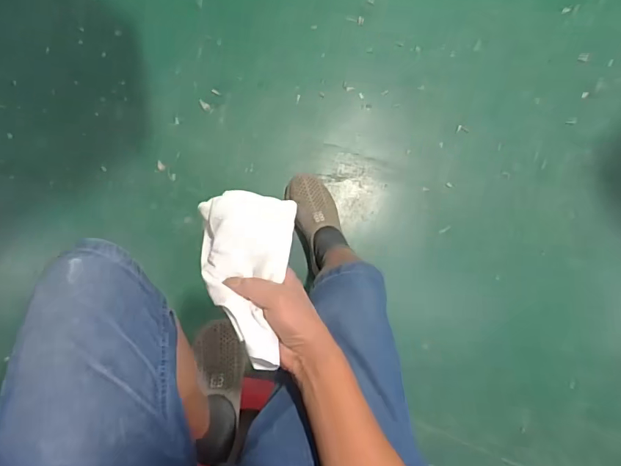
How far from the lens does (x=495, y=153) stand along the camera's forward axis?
100.9 cm

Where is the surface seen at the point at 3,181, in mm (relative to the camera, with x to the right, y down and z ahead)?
(-667, -112, 976)

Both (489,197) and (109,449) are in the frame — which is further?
(489,197)

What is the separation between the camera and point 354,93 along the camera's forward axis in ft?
3.374

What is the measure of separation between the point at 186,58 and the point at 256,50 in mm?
159

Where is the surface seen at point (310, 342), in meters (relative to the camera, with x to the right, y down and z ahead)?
(0.000, 0.105, 0.432)

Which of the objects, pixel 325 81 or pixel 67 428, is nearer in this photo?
pixel 67 428

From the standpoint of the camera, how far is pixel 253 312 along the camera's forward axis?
0.444 meters

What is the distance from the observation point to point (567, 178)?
3.303 ft

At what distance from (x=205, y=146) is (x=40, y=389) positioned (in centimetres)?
69.2

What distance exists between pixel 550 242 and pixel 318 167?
0.558 metres

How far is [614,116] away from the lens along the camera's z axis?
1.065 metres

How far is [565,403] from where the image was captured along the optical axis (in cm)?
104.3

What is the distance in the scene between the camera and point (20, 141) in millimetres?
986

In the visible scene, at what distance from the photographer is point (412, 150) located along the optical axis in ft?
3.373

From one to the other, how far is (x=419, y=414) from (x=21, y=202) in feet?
3.311

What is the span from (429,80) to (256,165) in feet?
1.439

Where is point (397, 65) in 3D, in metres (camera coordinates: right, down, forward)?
(0.199, -0.382, 1.029)

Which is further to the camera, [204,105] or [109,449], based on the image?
[204,105]

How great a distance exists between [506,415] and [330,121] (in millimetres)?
759

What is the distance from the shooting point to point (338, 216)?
100.5cm
